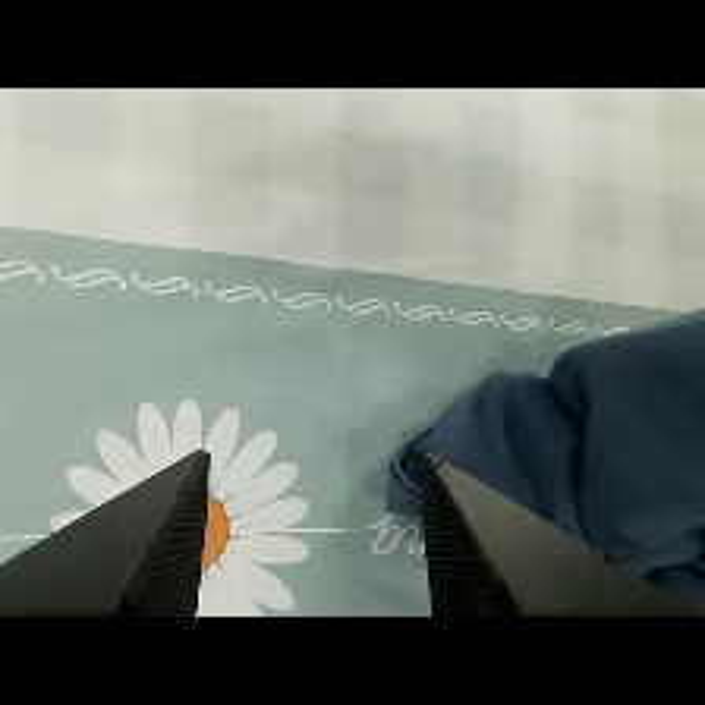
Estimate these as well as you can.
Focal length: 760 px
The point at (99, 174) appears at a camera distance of 345 mm.
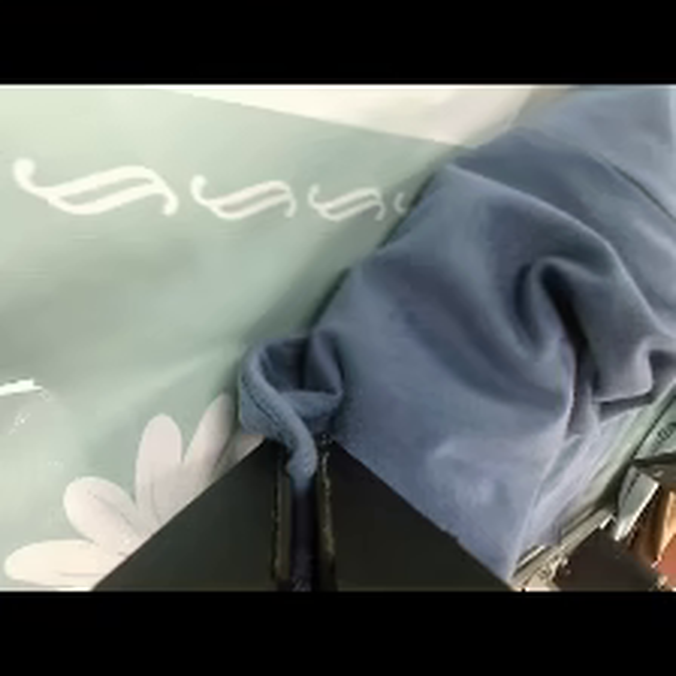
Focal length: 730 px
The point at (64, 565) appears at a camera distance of 183 mm.
